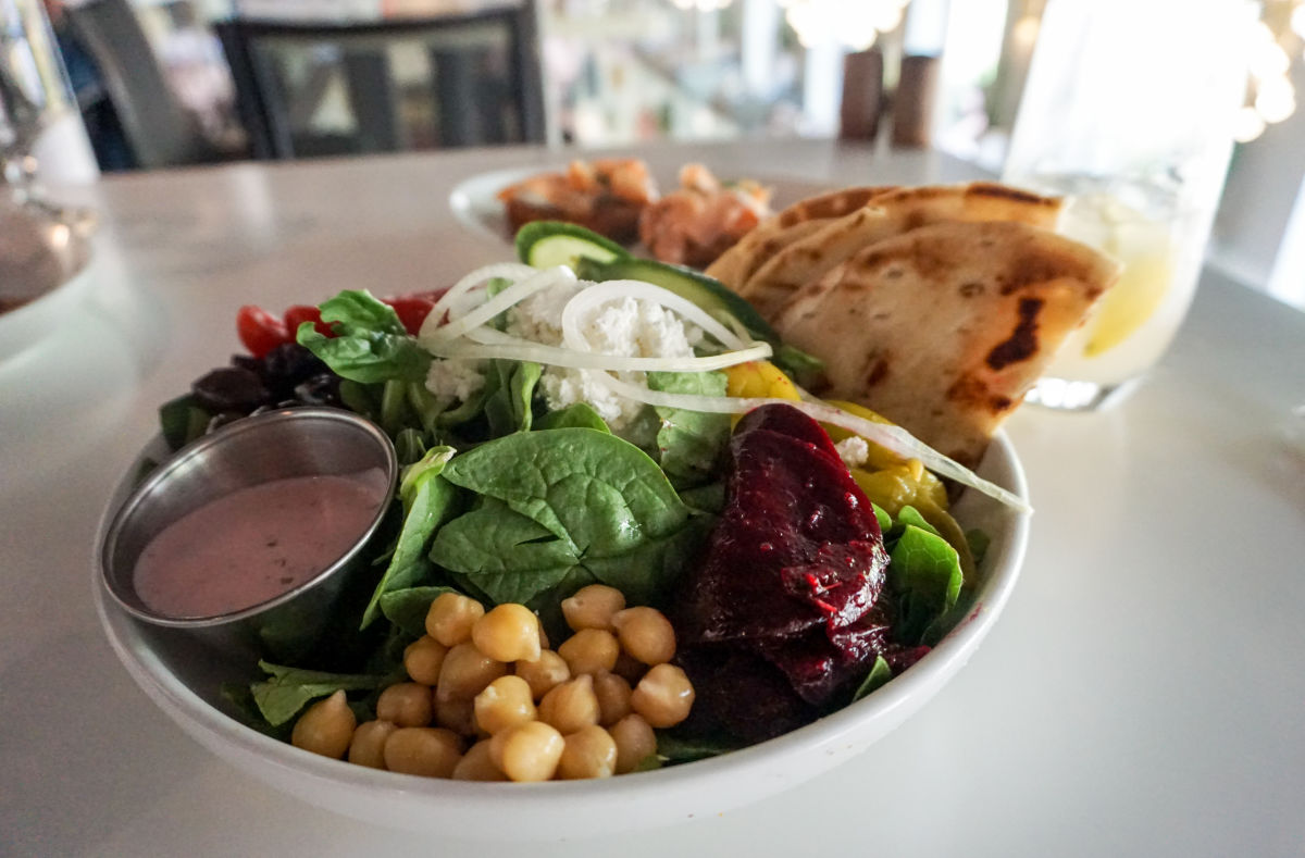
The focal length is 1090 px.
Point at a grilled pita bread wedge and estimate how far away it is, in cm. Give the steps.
Pixel: (946, 323)
Endpoints: (787, 342), (1114, 282)
Apparent span = √((1114 − 787)² + (342 − 282)²) = 332 px
Actual span ≈ 8.3 cm
Distance from the camera = focal length × actual span ÷ apparent span = 1090 × 8.3 ÷ 332 = 27.2 cm
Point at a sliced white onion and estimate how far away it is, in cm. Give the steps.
Pixel: (833, 418)
Endpoints: (598, 378), (1029, 508)
Apparent span = √((1029 − 598)² + (508 − 378)²) = 450 px
Actual span ≈ 10.4 cm
Distance from the camera = focal length × actual span ÷ apparent span = 1090 × 10.4 ÷ 450 = 25.2 cm
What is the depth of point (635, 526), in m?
0.228
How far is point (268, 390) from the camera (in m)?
0.281
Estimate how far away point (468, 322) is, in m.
0.256
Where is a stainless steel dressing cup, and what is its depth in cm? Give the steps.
Pixel: (234, 473)
Endpoints: (132, 614), (372, 424)
Apparent span = √((372 − 132)² + (614 − 424)²) = 306 px
Actual span ≈ 7.1 cm
Distance from the camera = focal length × actual span ÷ apparent span = 1090 × 7.1 ÷ 306 = 25.3 cm
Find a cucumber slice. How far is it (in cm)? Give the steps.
Pixel: (683, 288)
Endpoints: (581, 260), (777, 335)
Apparent span = √((777 − 581)² + (335 − 260)²) = 210 px
Actual span ≈ 5.4 cm
Distance from the camera = focal length × actual span ÷ apparent span = 1090 × 5.4 ÷ 210 = 28.0 cm
